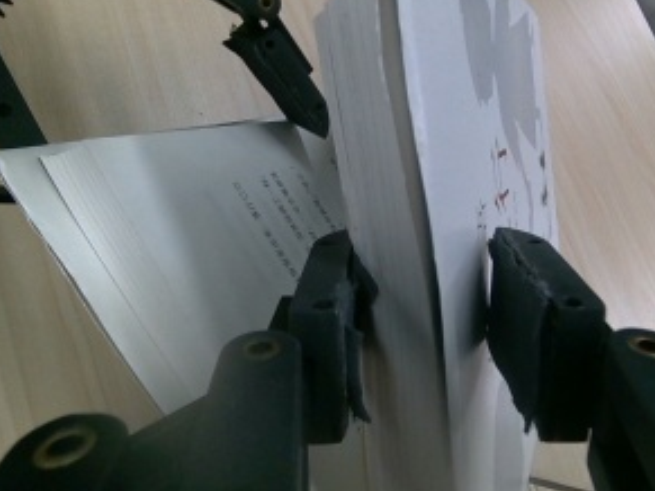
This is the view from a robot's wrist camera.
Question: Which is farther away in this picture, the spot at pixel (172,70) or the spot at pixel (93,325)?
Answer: spot at pixel (172,70)

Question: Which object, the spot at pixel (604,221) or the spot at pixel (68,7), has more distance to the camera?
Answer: spot at pixel (604,221)

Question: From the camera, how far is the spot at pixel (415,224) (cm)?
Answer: 8.1

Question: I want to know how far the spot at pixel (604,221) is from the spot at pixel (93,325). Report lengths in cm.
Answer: 32.6

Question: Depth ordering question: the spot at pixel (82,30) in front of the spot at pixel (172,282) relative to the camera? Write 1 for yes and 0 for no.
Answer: 0

